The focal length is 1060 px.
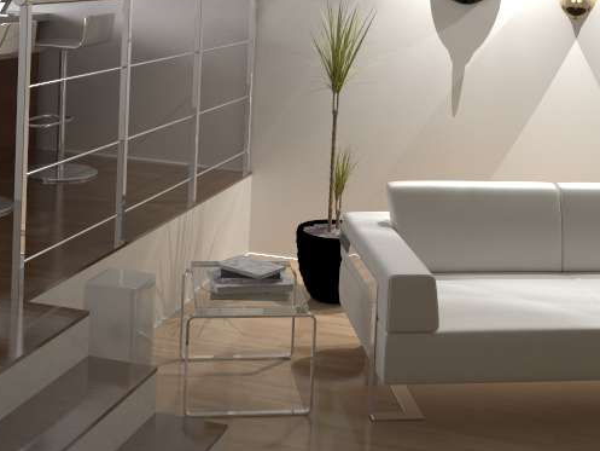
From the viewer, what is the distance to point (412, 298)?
3.75 m

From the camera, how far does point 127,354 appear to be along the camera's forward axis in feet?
12.6

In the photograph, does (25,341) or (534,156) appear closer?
(25,341)

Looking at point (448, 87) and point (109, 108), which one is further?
point (109, 108)

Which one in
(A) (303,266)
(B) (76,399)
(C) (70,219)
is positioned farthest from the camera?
(A) (303,266)

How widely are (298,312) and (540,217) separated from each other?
117 cm

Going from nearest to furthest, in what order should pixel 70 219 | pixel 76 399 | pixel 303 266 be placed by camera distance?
1. pixel 76 399
2. pixel 70 219
3. pixel 303 266

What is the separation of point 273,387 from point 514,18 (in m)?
2.24

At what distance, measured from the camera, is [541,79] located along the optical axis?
526cm

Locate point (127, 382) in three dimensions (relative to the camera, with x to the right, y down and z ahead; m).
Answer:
(-0.54, 0.47, 3.48)

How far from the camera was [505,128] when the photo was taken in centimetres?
538

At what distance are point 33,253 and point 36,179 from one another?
1272 mm

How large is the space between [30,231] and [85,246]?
0.31m

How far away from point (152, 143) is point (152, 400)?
2.59 meters

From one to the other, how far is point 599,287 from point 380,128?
167 centimetres

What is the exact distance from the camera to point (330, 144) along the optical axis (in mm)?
5669

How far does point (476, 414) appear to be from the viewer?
13.4 ft

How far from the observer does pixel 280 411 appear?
4025 mm

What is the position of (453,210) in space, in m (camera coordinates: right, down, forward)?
(0.63, -0.06, 4.38)

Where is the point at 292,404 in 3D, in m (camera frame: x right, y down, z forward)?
(-0.02, 0.64, 4.11)

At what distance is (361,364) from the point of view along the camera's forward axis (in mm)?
4502

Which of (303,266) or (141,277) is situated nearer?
(141,277)

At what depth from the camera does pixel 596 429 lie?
4.00 metres
